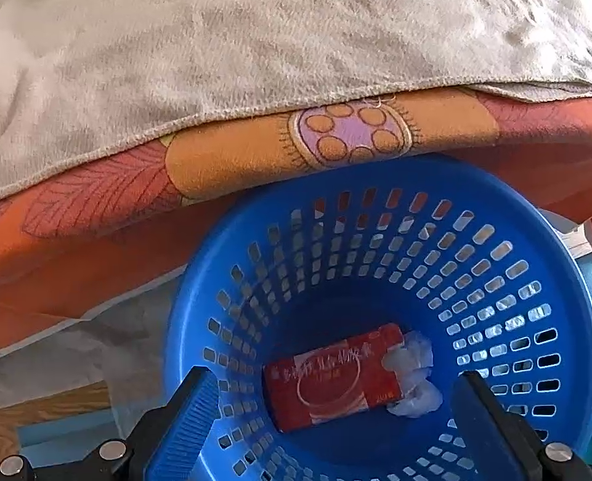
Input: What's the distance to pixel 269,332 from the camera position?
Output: Its depth is about 369 mm.
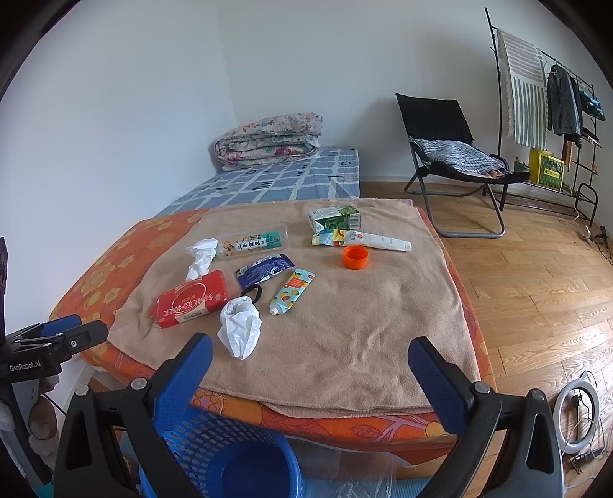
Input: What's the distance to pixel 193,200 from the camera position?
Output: Its depth is about 1040 mm.
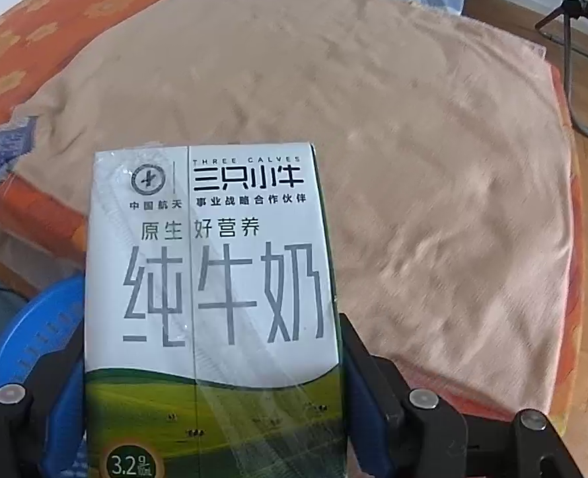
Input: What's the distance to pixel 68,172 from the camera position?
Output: Its depth is about 368 mm.
